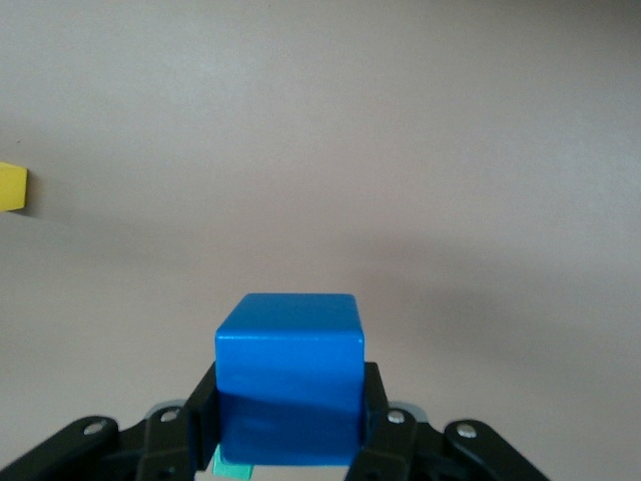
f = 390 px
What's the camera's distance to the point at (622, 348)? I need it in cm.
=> 45.1 cm
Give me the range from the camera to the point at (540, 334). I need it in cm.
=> 45.4 cm
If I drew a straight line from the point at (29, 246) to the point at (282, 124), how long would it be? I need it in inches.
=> 13.7 in
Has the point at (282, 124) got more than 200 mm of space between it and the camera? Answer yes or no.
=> Yes
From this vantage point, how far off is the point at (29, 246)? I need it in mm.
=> 474 mm
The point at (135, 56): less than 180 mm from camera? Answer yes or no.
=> No
